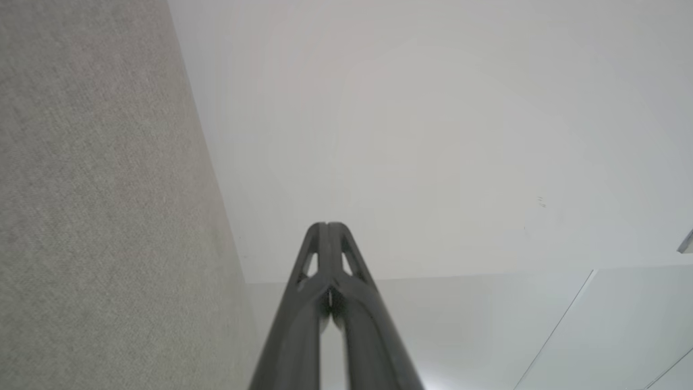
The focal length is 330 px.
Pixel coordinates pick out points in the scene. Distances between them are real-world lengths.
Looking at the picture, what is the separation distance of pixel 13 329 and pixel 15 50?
4.73 inches

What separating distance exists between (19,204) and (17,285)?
1.38 inches

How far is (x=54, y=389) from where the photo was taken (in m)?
0.151

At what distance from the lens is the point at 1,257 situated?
0.408ft

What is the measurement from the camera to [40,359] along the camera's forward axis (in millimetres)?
143

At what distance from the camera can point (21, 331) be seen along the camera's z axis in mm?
134

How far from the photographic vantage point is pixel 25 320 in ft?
0.444

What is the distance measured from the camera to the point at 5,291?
0.126 meters

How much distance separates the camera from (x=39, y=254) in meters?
0.141

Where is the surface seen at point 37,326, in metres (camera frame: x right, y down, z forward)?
(-0.142, 0.061, 0.142)

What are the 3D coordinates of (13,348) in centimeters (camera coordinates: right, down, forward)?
(-14.3, 6.7, 13.0)

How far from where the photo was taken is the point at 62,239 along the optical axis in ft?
0.502

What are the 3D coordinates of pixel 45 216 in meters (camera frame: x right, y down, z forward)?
(-0.140, 0.010, 0.144)

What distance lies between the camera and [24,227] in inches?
5.28
